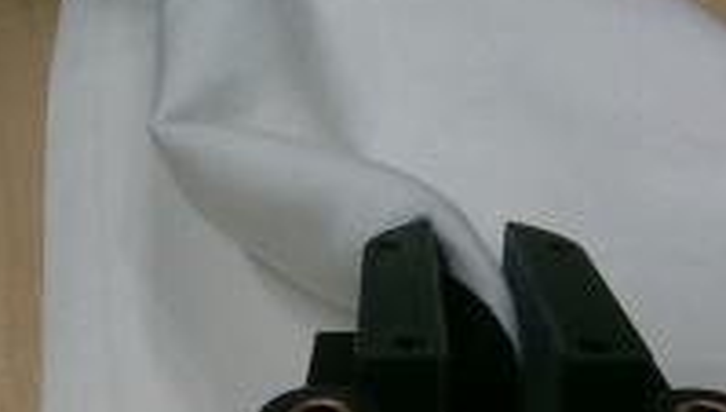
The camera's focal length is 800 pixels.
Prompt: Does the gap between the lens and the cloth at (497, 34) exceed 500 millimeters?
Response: nope

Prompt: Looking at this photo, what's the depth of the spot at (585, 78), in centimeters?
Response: Maybe 21.1 centimeters.

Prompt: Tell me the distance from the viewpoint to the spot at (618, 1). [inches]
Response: Maybe 9.0 inches.

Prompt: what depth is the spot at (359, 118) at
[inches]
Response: Approximately 8.7 inches.

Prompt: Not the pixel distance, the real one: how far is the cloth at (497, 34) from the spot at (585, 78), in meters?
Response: roughly 0.033 meters

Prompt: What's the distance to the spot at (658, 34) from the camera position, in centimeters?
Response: I'd estimate 21.4 centimeters.

